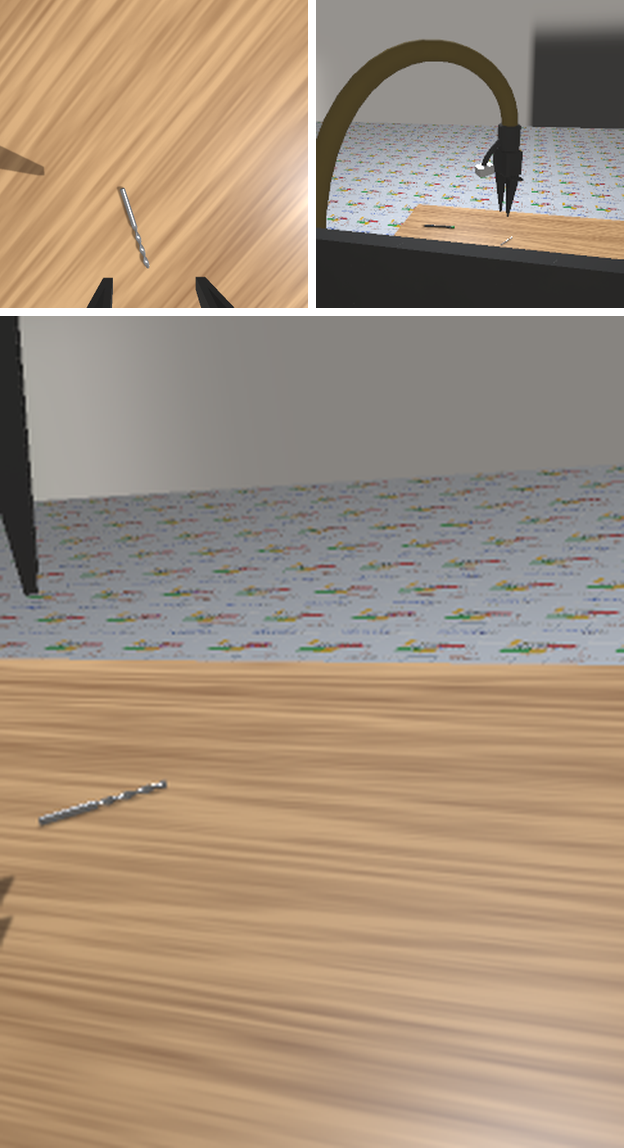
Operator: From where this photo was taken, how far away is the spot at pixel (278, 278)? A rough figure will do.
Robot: 0.24 m.
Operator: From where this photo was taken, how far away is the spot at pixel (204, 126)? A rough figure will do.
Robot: 0.22 m.
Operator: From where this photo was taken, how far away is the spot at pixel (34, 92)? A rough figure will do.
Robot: 0.21 m.
